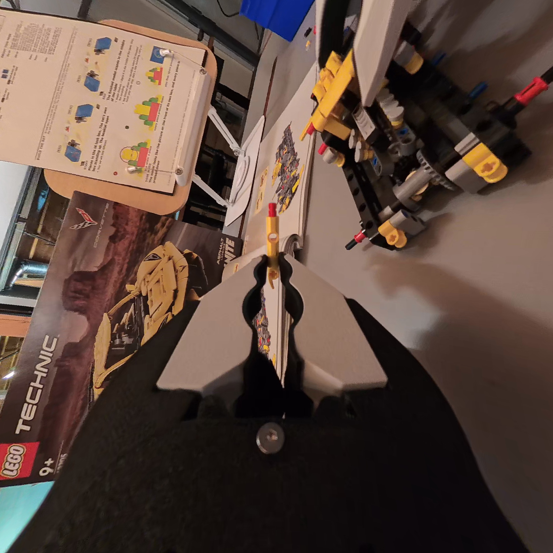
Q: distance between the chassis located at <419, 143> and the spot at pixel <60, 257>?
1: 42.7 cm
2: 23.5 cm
1: 42.7 cm
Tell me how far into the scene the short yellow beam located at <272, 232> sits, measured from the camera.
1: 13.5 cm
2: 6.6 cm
1: 13.5 cm
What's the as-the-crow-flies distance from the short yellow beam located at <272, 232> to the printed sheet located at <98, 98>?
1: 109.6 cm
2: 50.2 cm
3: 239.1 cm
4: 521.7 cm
2: 50.2 cm
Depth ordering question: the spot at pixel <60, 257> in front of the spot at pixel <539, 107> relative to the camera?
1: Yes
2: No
2: No
